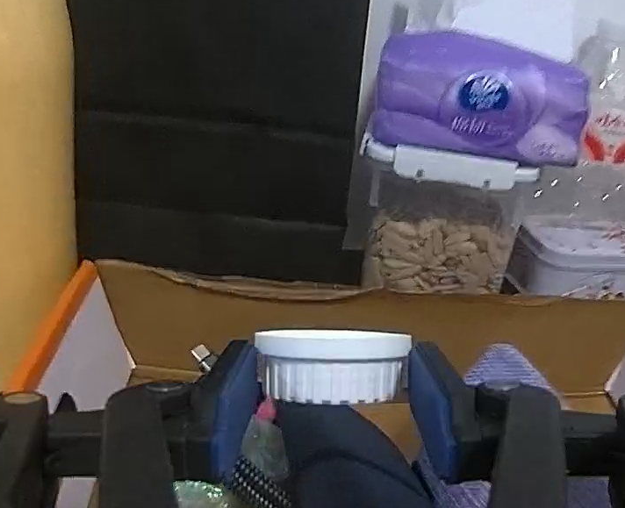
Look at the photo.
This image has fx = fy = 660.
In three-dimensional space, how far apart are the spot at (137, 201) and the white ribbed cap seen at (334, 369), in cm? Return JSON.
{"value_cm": 32.9}
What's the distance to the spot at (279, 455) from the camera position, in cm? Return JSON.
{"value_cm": 24.9}
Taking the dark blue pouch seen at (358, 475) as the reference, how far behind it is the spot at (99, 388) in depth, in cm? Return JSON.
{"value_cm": 8.4}
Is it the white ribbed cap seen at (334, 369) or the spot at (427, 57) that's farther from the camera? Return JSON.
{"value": "spot at (427, 57)"}
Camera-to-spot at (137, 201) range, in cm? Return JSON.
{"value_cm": 43.3}
